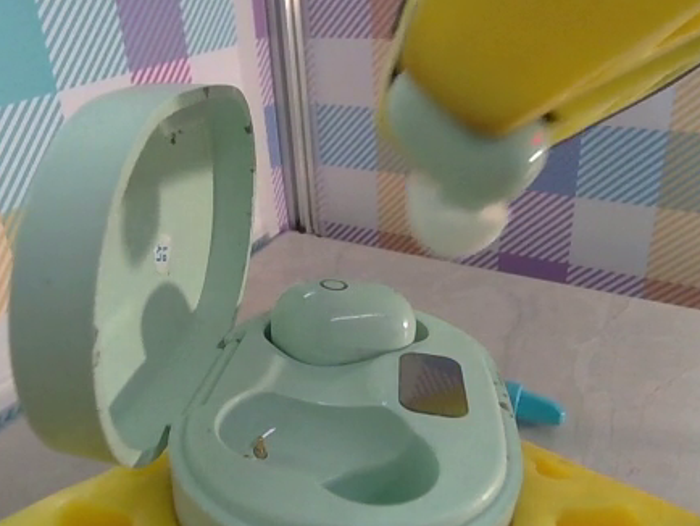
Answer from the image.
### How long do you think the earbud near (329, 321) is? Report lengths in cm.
approx. 2.0 centimeters

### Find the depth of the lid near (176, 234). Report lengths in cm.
approx. 8.8 centimeters

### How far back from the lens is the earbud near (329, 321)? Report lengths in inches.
approx. 3.4 inches

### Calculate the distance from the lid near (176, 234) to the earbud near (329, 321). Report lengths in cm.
approx. 2.4 centimeters

